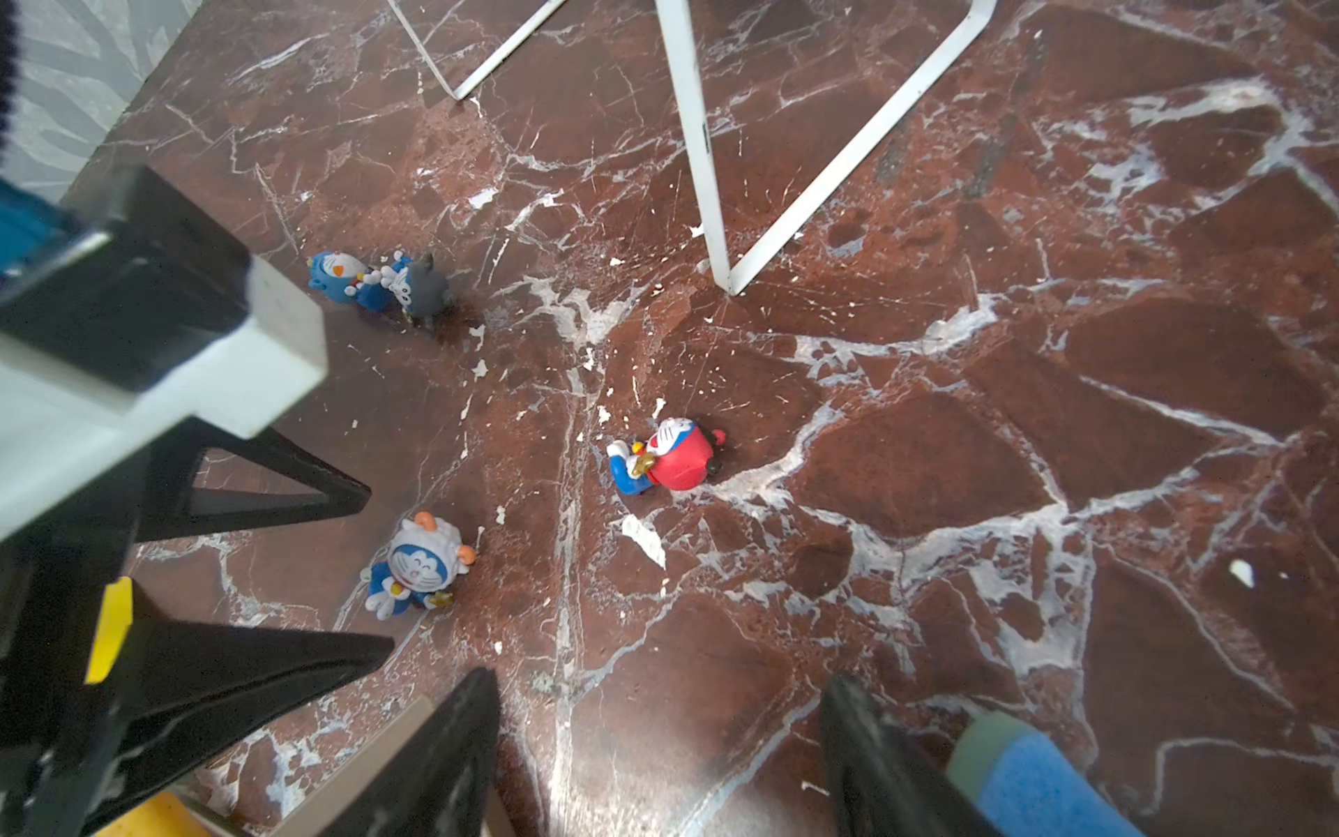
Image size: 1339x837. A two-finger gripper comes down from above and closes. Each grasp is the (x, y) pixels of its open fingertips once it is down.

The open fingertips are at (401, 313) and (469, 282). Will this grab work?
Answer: Yes

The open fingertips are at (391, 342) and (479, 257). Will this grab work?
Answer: Yes

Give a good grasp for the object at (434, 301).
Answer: [[400, 349], [462, 254]]

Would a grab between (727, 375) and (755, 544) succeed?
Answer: No

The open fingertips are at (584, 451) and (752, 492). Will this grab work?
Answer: Yes

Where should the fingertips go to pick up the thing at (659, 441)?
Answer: [[662, 414], [669, 522]]

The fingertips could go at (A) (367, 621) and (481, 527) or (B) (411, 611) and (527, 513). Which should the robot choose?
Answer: A

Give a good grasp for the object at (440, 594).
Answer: [[418, 631], [441, 497]]

